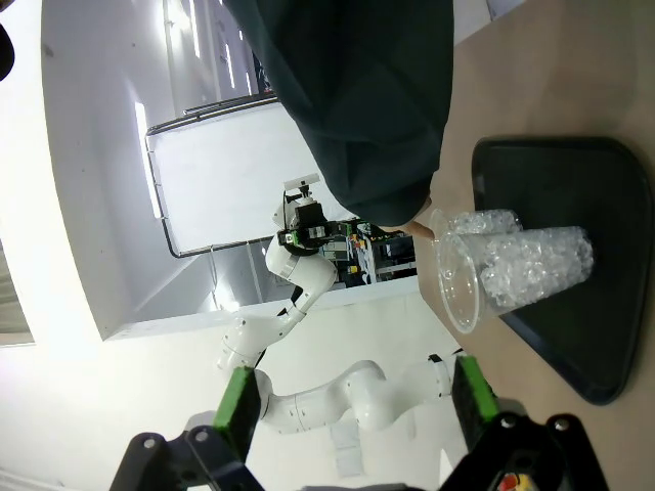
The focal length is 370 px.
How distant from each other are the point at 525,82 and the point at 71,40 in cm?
300.3

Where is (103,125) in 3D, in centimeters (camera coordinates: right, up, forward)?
(-178.7, 104.5, 241.8)

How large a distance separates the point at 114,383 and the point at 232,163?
1.734 metres

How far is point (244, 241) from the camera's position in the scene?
2405 mm

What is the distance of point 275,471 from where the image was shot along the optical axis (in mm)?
2300

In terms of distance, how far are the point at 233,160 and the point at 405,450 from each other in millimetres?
2310

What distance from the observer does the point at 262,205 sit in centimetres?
233.1

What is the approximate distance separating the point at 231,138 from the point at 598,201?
2272 millimetres

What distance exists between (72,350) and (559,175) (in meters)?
2.823

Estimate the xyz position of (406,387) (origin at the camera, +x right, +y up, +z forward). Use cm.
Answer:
(19.8, -32.8, 86.3)

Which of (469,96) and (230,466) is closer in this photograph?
(230,466)

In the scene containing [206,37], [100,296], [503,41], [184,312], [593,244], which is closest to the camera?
[593,244]

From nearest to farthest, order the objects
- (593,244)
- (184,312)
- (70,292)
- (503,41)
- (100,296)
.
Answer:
1. (593,244)
2. (503,41)
3. (70,292)
4. (100,296)
5. (184,312)

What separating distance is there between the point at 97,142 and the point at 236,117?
118.3 cm

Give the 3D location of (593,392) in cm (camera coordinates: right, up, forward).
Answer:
(28.1, -14.4, 29.6)

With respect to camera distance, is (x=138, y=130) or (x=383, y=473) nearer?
(x=383, y=473)

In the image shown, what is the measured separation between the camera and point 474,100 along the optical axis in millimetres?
475

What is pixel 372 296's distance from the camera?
1985 millimetres

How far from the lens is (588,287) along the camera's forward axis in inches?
12.03

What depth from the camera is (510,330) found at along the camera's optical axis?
0.511 m

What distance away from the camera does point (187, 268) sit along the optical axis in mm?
3760

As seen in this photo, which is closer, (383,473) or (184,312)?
(383,473)

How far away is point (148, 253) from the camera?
2.994m
